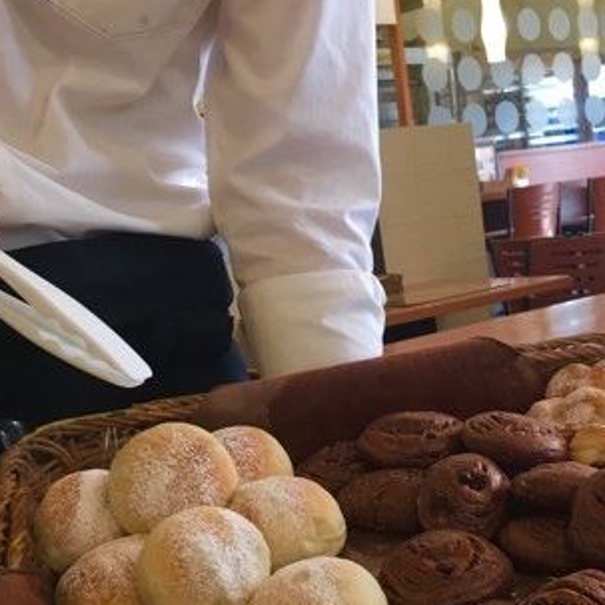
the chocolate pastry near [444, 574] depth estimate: 87.0 centimetres.
